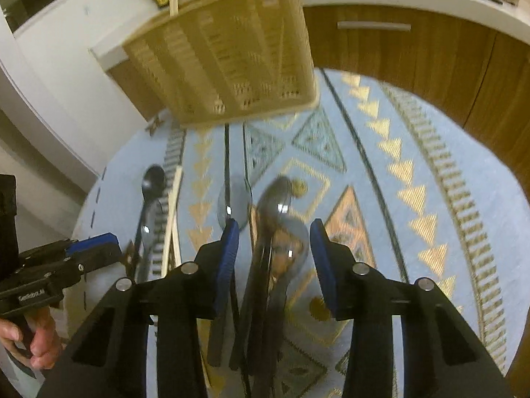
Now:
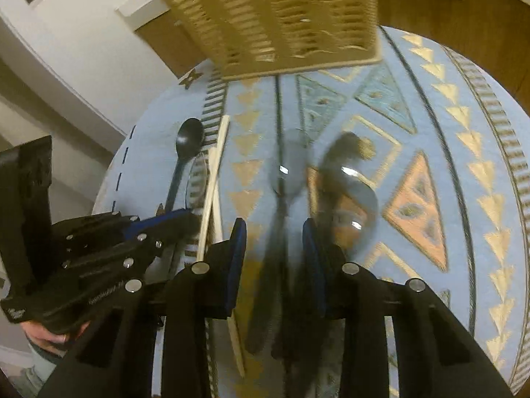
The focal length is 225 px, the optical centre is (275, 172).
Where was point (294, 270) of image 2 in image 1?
[241, 295]
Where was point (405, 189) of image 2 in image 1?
[334, 220]
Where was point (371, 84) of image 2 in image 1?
[307, 129]
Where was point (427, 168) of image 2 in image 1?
[355, 200]
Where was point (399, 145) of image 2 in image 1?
[329, 182]
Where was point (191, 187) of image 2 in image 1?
[154, 226]
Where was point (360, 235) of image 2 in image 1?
[294, 261]
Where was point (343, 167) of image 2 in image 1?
[279, 205]
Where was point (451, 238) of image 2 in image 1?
[382, 259]
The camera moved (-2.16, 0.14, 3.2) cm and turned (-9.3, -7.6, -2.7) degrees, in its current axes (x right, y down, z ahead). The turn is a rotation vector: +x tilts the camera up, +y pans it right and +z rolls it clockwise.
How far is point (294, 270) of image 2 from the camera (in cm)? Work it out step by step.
In image 1: (241, 295)
Lens distortion: too large to triangulate
Estimated depth ≈ 14.4 cm
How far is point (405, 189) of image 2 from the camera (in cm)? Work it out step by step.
In image 1: (334, 220)
Lens distortion: too large to triangulate
Estimated depth ≈ 13.8 cm
